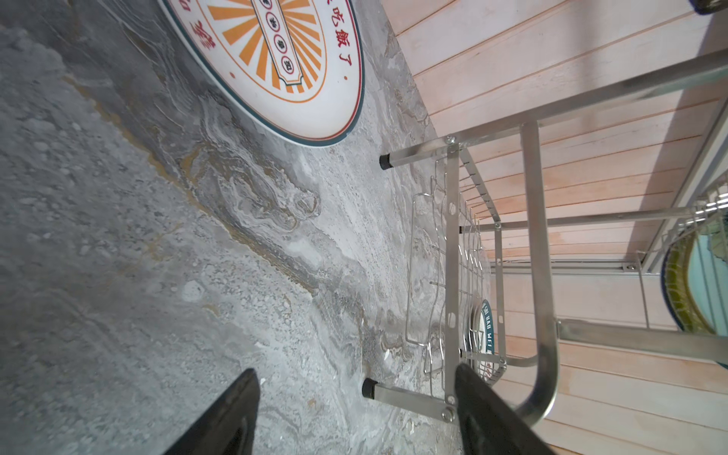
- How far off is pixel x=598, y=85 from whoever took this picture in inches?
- It's roughly 15.3 inches from the lens.
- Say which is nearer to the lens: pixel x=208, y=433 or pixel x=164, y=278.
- I'd say pixel x=208, y=433.
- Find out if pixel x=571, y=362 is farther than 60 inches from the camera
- Nope
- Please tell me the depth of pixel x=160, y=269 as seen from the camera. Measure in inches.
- It's roughly 4.8 inches from the lens.
